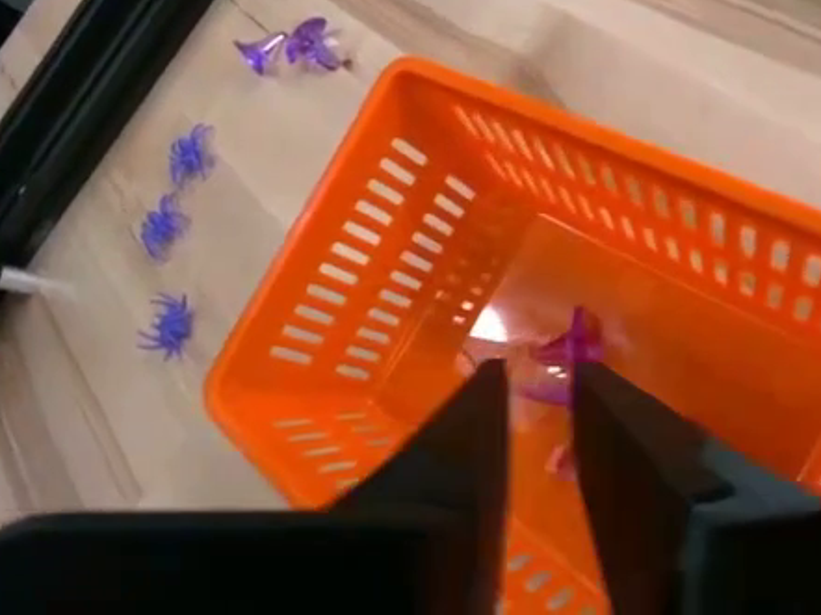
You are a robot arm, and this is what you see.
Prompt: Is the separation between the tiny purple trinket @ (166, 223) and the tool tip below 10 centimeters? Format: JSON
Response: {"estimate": false}

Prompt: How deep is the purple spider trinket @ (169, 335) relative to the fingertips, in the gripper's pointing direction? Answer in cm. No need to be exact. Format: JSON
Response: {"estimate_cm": 14}

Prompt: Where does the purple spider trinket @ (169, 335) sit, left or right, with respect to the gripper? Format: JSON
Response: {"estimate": "left"}

